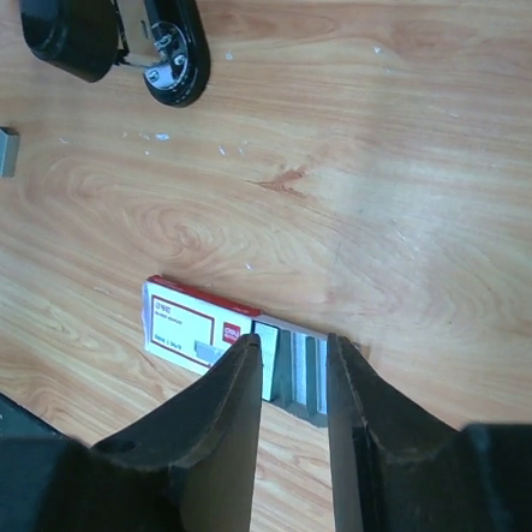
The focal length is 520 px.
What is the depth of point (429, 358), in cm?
20.2
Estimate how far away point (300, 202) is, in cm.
21.8
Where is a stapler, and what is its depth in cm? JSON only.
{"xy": [76, 30], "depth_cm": 18.0}
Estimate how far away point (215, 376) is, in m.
0.11
